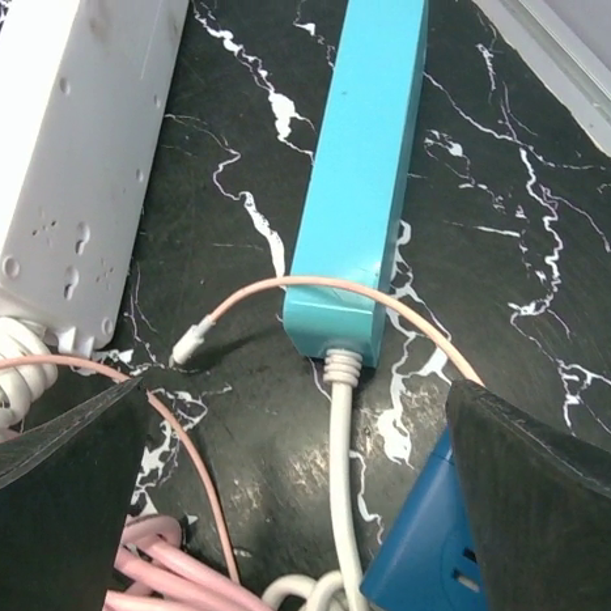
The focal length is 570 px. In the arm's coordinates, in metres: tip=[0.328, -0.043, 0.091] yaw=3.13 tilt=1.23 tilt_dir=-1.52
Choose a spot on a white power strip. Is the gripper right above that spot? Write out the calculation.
White power strip: at (26, 255)
Spot straight below the gripper: (329, 437)
Error right in the image ≈ -0.094 m
Error up in the image ≈ 0.054 m
Image right, in the arm's axes = (cos(yaw), sin(yaw)) = (cos(3.13), sin(3.13)) = (-1.000, 0.012)
Image up, in the arm's axes = (-sin(yaw), cos(yaw)) = (-0.012, -1.000)
Move = error right × image right + error up × image up = -0.094 × (-1.000, 0.012) + 0.054 × (-0.012, -1.000) = (0.093, -0.055) m
Goal = tip + move = (0.328, -0.043) + (0.093, -0.055) = (0.421, -0.098) m
Distance to move = √(0.093² + (-0.055)²) = 0.108 m
Lined up (within 0.02 m)? 0.108 ≥ 0.02, so no
